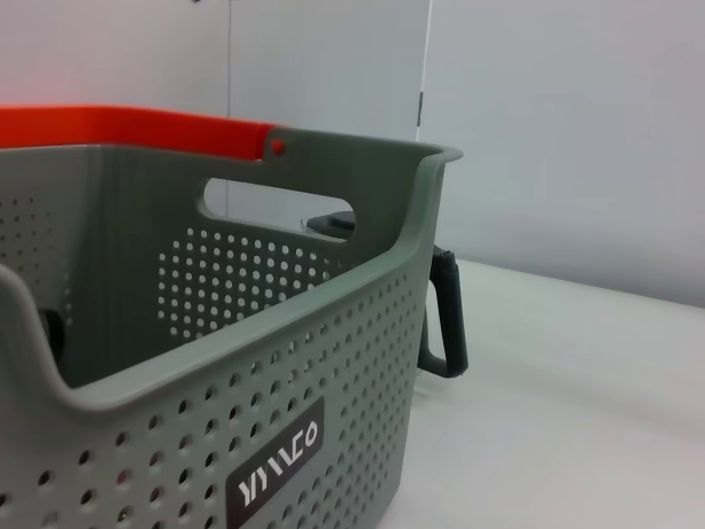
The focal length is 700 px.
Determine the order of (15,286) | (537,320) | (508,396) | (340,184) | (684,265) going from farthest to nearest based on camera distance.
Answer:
(684,265) > (537,320) > (508,396) > (340,184) > (15,286)

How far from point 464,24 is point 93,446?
0.810 m

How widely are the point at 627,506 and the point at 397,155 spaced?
239 millimetres

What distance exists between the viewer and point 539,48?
834 mm

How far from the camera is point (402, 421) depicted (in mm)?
357

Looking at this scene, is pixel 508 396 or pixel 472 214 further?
pixel 472 214

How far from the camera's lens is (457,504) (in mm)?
393

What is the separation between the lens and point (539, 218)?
0.872 meters

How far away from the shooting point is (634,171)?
81.2 cm

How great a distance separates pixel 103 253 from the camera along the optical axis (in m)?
0.459

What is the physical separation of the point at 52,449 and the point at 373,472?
0.653ft

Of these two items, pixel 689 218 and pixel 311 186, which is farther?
pixel 689 218

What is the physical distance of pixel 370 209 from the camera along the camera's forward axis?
1.293 feet

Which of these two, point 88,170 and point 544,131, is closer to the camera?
point 88,170

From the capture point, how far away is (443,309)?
49.6 cm

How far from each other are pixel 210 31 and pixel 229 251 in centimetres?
19.9

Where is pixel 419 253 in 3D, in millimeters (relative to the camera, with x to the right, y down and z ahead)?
(30, -5, 314)

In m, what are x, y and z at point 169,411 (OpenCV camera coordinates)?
(-0.046, 0.037, 0.176)

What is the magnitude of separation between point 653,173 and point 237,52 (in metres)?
0.497

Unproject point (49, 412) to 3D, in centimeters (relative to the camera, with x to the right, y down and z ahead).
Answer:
(-6.1, 3.0, 14.1)

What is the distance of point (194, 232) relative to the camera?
0.452 metres

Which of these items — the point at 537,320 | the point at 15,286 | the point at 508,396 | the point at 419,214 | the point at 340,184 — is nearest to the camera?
the point at 15,286

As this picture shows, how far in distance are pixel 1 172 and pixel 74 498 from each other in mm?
292
